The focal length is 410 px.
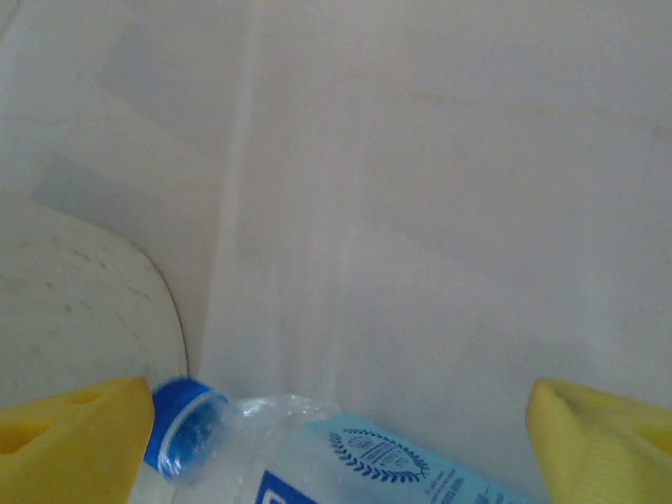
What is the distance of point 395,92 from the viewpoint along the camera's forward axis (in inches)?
7.26

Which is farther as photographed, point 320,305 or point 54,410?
point 320,305

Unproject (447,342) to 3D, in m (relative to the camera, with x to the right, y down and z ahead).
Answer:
(0.041, 0.033, 0.148)

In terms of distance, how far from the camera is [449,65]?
0.18 m

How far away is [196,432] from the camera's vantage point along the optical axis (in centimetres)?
14.2

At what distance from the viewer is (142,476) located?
0.17 m

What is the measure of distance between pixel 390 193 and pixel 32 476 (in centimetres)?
14.3

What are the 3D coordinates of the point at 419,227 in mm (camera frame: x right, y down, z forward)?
(34, -10, 163)

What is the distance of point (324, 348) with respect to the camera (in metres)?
0.17

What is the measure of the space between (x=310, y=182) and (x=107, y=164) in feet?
0.53

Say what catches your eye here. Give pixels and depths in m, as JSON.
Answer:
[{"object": "blue cap", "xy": [181, 425], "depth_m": 0.140}]

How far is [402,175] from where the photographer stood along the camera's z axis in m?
0.17

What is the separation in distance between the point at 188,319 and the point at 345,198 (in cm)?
9.8

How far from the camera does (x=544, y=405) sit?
8.7 cm

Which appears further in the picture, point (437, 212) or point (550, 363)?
point (437, 212)

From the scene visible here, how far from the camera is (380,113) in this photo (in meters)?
0.18

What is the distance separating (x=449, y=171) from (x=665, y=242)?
2.90 inches

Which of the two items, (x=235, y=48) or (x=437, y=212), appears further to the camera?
(x=235, y=48)
